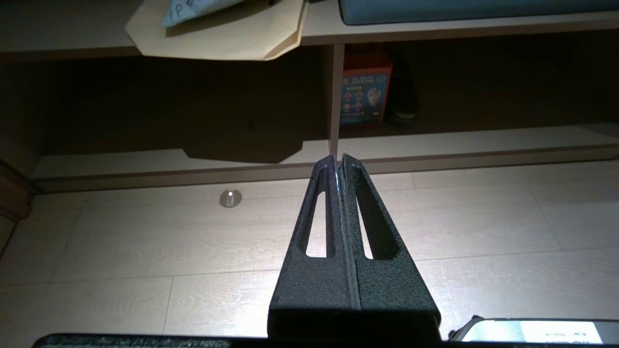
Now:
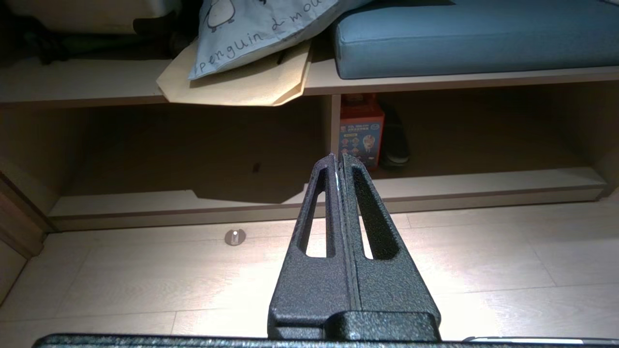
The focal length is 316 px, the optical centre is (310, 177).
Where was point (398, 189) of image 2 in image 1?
[404, 148]
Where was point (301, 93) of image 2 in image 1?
[297, 43]
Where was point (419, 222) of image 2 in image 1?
[425, 182]
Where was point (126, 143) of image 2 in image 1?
[108, 95]
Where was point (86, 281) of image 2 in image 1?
[79, 245]
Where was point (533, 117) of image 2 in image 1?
[556, 65]
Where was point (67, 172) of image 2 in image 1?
[46, 129]
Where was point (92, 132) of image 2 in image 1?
[68, 83]
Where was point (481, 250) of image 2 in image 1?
[488, 213]
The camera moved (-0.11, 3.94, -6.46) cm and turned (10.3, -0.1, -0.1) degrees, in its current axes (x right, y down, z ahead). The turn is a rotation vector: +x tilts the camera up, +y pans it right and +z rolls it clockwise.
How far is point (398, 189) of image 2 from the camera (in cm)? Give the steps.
In image 1: (404, 148)
Lens distortion: small
Corrected for the turn = (404, 148) rotated by (-10.3, 0.1, 0.1) degrees = (405, 205)
Parallax in y = 205 − 189 = 16 px
Pixels from centre = 205 − 177 = 28 px
Depth = (focal length × move down − pixels from centre × move ahead) ÷ parallax = (316 × 3.94 − 28 × (-6.46)) ÷ 16 = (1245.04 − (-180.88)) ÷ 16 = 1425.92 ÷ 16 = 89.1 cm
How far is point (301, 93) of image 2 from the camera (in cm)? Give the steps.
In image 1: (297, 43)
Lens distortion: small
Corrected for the turn = (297, 43) rotated by (-10.3, 0.1, 0.1) degrees = (298, 106)
Parallax in y = 106 − 93 = 13 px
Pixels from centre = 106 − 177 = -71 px
Depth = (focal length × move down − pixels from centre × move ahead) ÷ parallax = (316 × 3.94 − (-71) × (-6.46)) ÷ 13 = (1245.04 − 458.66) ÷ 13 = 786.38 ÷ 13 = 60.5 cm
